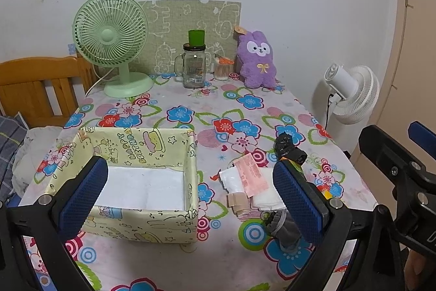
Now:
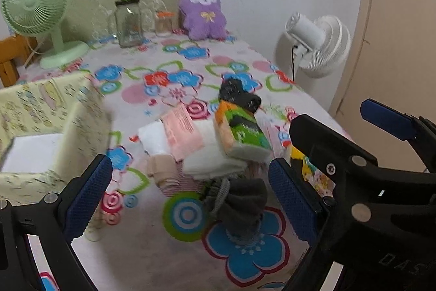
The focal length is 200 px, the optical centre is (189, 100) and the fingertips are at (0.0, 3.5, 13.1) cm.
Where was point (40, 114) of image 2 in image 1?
[136, 153]
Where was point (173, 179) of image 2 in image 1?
[246, 210]
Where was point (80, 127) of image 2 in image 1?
[195, 175]
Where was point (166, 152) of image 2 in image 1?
[242, 191]
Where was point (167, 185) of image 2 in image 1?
[242, 213]
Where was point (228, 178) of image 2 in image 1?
[286, 210]
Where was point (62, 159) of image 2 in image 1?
[198, 200]
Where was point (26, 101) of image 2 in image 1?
[127, 142]
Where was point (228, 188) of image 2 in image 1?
[285, 216]
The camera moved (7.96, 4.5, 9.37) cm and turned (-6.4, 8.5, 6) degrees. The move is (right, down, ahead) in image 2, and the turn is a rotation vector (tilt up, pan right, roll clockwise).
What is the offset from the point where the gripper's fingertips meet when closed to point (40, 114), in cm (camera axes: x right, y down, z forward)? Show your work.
Same point in image 1: (136, 153)
Lens distortion: too large to triangulate
Depth by eye ≈ 22.2 cm
Right of the camera ≈ -20.8 cm
Down from the camera ≈ 1.9 cm
From the fingertips = (right, down, depth) - fingertips = (-20.8, 1.9, 22.2) - (0.0, 3.5, 13.1) = (-20.8, -1.6, 9.1) cm
If I closed now, would that point be between the fingertips? no
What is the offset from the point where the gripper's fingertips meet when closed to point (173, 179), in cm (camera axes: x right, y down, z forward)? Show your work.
Same point in image 1: (246, 210)
Lens distortion: too large to triangulate
Depth by eye ≈ 20.0 cm
Right of the camera ≈ -1.7 cm
Down from the camera ≈ 8.3 cm
From the fingertips = (right, down, depth) - fingertips = (-1.7, 8.3, 20.0) - (0.0, 3.5, 13.1) = (-1.7, 4.8, 6.9) cm
If I closed now, would that point be between the fingertips? no
